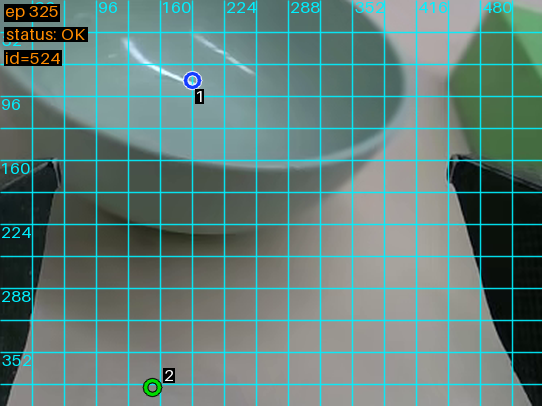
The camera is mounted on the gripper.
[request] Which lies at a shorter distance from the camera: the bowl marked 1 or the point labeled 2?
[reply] The point labeled 2
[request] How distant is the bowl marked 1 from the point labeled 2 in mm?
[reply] About 126 millimeters
